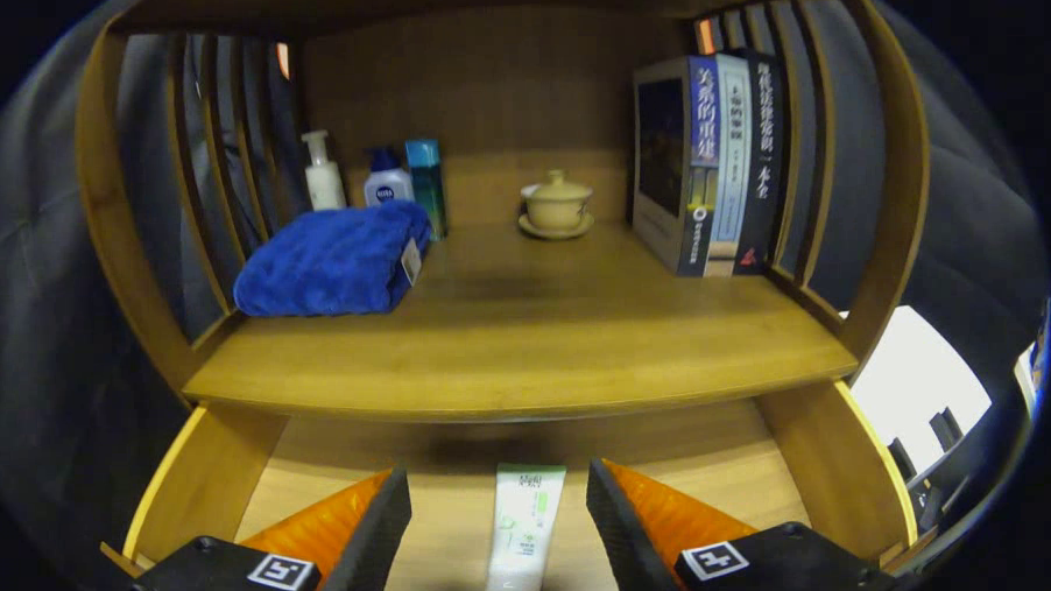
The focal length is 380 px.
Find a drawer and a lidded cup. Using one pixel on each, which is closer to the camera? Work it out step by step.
Drawer: pixel (205, 476), depth ≈ 23.1 cm
Lidded cup: pixel (556, 203), depth ≈ 41.6 cm
Depths: 23.1 < 41.6
Closer to the camera: drawer
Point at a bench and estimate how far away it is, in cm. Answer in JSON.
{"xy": [520, 353], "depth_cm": 26.9}
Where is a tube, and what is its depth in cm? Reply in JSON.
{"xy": [526, 532], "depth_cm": 24.9}
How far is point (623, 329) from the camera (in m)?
0.285
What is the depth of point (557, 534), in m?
0.256
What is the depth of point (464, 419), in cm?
22.9
